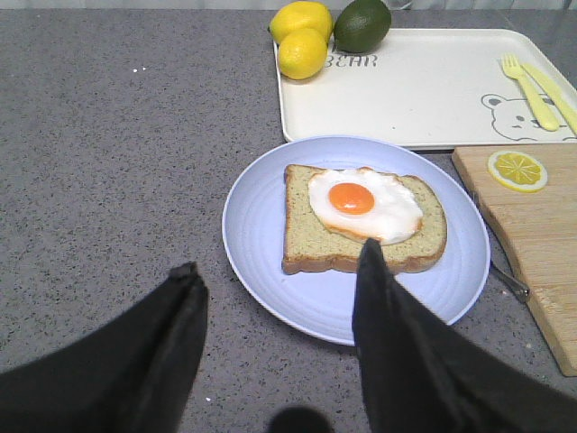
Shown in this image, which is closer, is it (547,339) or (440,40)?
(547,339)

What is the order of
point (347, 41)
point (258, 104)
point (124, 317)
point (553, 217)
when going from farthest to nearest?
1. point (347, 41)
2. point (258, 104)
3. point (553, 217)
4. point (124, 317)

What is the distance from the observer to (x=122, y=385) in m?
0.069

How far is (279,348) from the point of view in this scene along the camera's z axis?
0.327 metres

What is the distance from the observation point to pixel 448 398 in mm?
71

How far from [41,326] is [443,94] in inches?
19.73

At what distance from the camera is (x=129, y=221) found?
0.404m

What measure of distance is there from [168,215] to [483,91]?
42.5 cm

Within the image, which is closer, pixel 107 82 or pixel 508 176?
pixel 508 176

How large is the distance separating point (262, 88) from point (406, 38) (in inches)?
9.95

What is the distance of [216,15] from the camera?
69.9cm

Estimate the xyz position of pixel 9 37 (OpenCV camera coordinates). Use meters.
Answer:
(-0.394, -0.224, 0.626)

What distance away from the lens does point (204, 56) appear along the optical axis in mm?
613

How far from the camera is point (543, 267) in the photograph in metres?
0.373

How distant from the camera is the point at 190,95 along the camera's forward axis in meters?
0.547

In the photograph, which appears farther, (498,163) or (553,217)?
(498,163)

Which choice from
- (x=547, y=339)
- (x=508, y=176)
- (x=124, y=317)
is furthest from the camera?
(x=508, y=176)

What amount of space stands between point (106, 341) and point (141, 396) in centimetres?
1.1

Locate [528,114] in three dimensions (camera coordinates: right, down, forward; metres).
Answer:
(0.291, -0.100, 0.541)

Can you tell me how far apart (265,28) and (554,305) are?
53.1 cm

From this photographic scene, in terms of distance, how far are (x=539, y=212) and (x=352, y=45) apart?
1.072 ft

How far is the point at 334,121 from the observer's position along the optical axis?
1.706ft

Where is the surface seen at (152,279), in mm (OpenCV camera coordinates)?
(-112, 68, 363)
